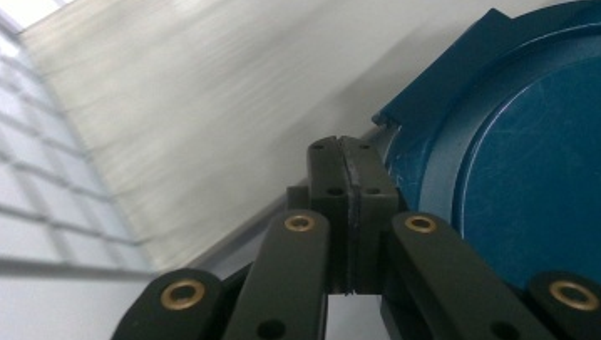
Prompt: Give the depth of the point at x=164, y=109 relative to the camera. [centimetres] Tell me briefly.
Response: The point at x=164, y=109 is at a depth of 17.2 centimetres.

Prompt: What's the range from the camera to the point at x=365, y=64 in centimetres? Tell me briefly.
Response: The range from the camera to the point at x=365, y=64 is 16.8 centimetres.

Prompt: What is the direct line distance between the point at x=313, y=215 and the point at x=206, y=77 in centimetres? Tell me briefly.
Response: From the point at x=313, y=215 to the point at x=206, y=77 it is 11.7 centimetres.

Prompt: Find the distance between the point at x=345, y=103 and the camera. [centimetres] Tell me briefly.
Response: The point at x=345, y=103 is at a depth of 16.3 centimetres.

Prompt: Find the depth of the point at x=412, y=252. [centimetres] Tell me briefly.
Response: From the lens, the point at x=412, y=252 is about 6.9 centimetres away.

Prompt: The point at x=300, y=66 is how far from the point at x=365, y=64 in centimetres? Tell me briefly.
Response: The point at x=365, y=64 and the point at x=300, y=66 are 3.0 centimetres apart.

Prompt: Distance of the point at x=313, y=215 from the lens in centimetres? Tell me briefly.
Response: From the viewpoint of this photo, the point at x=313, y=215 is 8.2 centimetres away.

